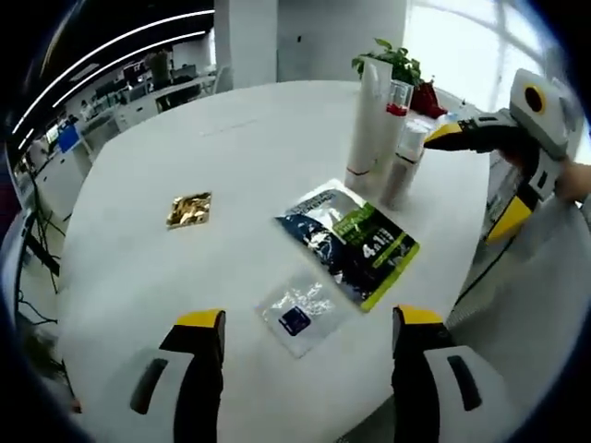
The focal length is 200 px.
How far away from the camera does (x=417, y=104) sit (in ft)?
2.461

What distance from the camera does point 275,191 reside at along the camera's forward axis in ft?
0.911

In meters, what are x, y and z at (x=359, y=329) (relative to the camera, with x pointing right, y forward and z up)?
(0.056, 0.156, -0.100)

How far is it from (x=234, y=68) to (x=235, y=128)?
98.90 inches

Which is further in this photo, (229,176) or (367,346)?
(229,176)

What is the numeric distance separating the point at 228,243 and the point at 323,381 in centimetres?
17.7

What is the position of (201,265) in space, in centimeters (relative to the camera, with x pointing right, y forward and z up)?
(-10.9, 19.4, -4.9)

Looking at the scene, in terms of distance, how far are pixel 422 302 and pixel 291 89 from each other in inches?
40.10

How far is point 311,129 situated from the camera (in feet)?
1.432

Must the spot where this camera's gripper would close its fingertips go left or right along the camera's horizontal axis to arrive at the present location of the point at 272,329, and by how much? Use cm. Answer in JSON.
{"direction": "left", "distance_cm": 2.1}

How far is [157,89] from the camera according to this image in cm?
220.7

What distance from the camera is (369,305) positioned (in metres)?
0.170

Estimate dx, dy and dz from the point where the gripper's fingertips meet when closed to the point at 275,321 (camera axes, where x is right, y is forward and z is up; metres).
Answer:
(-0.019, 0.036, -0.041)

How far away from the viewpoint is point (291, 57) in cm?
252.0

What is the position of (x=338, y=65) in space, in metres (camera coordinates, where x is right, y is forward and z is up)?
(0.569, 2.155, 2.273)

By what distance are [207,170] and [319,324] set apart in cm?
30.4

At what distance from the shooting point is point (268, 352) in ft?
0.462

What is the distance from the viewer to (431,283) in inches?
7.21

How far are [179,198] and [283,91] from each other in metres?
0.761

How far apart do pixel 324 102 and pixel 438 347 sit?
764mm

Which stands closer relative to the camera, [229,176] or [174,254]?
[174,254]

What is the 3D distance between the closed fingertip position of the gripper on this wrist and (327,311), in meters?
0.062

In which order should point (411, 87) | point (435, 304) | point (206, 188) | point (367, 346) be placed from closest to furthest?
point (367, 346)
point (435, 304)
point (411, 87)
point (206, 188)

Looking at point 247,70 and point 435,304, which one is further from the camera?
point 247,70

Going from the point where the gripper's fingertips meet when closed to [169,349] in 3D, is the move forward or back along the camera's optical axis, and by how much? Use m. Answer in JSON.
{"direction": "back", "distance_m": 0.068}

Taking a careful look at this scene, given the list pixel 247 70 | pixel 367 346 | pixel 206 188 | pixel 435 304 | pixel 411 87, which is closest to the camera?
pixel 367 346

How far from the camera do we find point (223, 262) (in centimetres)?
19.9
